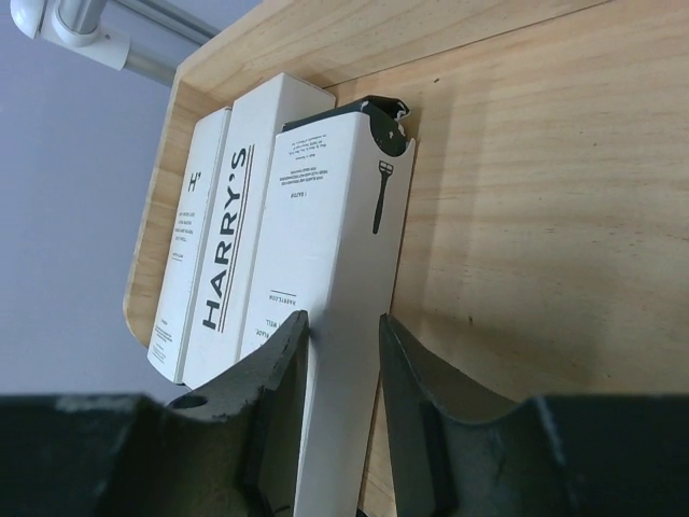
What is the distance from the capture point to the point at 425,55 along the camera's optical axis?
0.176 m

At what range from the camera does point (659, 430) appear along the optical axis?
0.032 meters

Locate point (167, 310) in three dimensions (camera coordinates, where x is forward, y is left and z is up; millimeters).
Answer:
(264, 114, -30)

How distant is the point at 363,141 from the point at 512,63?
5.8 centimetres

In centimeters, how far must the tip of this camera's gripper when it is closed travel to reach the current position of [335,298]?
0.8

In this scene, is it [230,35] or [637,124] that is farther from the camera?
[230,35]

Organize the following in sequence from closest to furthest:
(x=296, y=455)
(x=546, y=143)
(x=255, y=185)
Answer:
(x=296, y=455) < (x=546, y=143) < (x=255, y=185)

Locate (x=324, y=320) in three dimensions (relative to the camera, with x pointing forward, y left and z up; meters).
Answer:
(0.150, 0.009, -0.020)

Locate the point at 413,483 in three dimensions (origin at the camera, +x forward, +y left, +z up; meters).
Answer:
(0.066, -0.010, -0.035)

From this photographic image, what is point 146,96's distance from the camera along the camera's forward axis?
652 mm

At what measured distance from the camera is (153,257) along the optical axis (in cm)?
28.5

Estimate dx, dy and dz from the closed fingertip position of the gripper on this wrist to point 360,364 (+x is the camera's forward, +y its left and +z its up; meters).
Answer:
(0.012, -0.006, -0.019)

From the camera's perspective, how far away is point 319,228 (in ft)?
0.526

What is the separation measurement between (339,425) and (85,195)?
62.8 cm

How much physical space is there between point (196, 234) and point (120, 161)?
49.3 centimetres

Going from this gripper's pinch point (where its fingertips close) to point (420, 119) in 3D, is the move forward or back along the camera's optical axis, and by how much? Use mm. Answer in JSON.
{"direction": "forward", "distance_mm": 26}

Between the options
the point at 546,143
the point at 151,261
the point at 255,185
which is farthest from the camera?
the point at 151,261

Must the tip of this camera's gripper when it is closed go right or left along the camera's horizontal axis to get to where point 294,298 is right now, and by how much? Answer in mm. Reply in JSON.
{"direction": "left", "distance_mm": 19}

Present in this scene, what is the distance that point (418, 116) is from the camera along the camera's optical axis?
0.576ft

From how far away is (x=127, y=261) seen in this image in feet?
2.197

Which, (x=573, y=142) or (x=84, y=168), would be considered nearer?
(x=573, y=142)

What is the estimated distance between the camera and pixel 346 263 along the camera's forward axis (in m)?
0.155

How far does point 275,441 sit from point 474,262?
0.309ft

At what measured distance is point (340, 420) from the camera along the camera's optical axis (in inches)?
6.14

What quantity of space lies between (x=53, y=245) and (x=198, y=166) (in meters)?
0.482

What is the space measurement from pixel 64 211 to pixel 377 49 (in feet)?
1.988

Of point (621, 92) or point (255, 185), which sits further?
point (255, 185)
